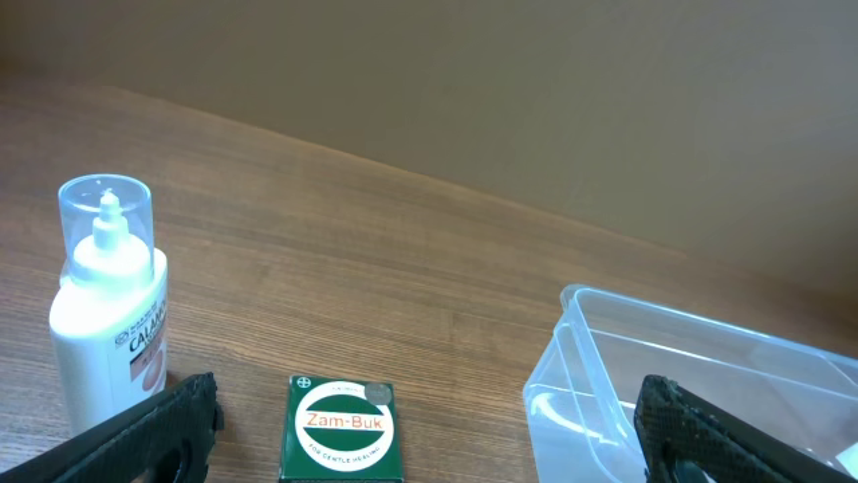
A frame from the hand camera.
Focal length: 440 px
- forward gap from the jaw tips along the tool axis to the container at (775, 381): 0.191 metres
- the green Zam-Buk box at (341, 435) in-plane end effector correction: 0.048 metres to the left / 0.126 metres down
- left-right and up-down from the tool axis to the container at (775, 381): 0.277 metres to the right / 0.180 metres down
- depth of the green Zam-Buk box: 0.236 metres
